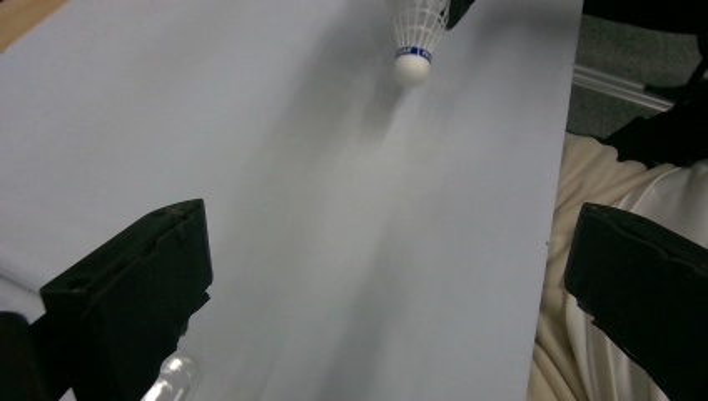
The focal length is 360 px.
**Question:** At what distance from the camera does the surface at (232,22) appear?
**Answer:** Looks like 36.5 centimeters.

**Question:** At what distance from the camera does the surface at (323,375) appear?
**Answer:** Looks like 21.6 centimeters.

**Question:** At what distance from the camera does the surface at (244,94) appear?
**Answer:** Looks like 32.0 centimeters.

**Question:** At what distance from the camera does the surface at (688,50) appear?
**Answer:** Looks like 133.0 centimeters.

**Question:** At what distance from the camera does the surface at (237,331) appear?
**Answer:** Looks like 22.6 centimeters.

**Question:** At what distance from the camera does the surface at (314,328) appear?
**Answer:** Looks like 22.9 centimeters.

